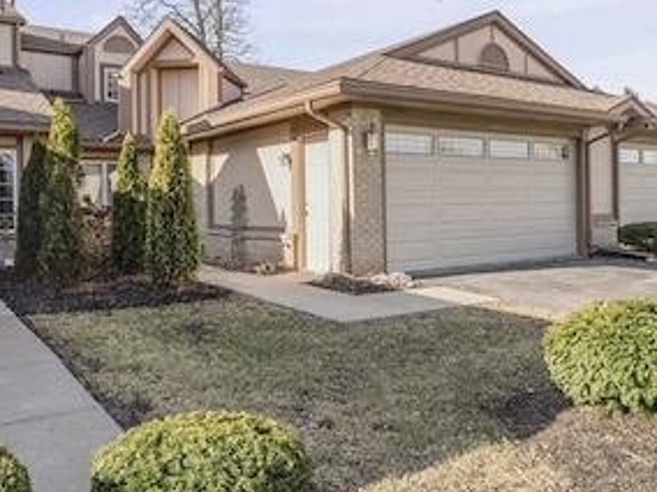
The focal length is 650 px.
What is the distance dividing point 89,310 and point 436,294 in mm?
4625

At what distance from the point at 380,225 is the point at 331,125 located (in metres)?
1.78

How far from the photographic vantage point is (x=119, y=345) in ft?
21.1

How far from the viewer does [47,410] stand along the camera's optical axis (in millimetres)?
4556

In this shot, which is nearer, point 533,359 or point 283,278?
point 533,359

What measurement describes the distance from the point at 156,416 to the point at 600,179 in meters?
12.6

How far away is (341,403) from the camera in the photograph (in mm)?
4753

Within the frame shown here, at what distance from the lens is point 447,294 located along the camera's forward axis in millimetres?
9276

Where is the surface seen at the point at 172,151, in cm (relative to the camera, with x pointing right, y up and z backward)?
(-232, 143, -952)

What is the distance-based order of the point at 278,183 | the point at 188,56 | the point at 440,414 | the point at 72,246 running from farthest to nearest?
the point at 188,56 > the point at 278,183 > the point at 72,246 > the point at 440,414

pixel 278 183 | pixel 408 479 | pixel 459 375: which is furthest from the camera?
pixel 278 183

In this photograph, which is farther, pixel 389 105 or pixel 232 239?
pixel 232 239

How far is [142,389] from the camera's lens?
5.04 m

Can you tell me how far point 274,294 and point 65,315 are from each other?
2871 millimetres

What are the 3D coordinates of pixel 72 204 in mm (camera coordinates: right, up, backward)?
(-4004, 679, -10099)

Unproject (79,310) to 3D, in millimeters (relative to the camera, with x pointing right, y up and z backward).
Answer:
(-3123, -782, -8215)

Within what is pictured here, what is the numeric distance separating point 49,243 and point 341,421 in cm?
715

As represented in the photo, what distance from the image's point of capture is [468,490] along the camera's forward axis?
3.36 m

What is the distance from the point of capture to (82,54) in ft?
60.1

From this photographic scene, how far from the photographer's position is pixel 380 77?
11.3m

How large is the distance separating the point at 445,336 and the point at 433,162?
5.11 meters

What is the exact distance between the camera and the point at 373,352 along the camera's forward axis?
6.21m

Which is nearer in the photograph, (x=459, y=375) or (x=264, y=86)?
(x=459, y=375)
